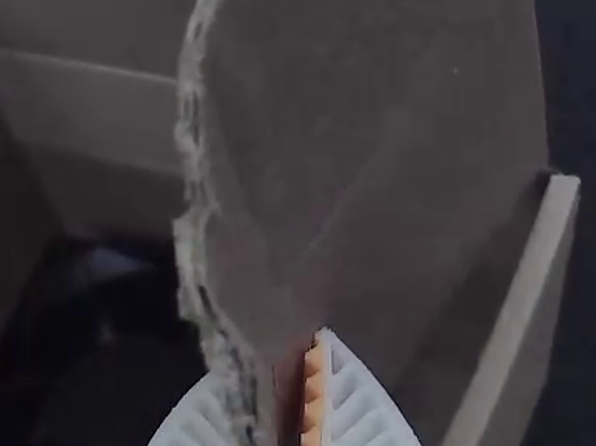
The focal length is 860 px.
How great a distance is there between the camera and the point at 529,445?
22.3 cm

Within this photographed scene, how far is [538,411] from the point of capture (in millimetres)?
227

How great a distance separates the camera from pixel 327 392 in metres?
0.13

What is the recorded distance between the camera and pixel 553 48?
27.4 centimetres

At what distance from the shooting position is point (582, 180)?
25.2cm

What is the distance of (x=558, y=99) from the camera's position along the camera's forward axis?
266 mm
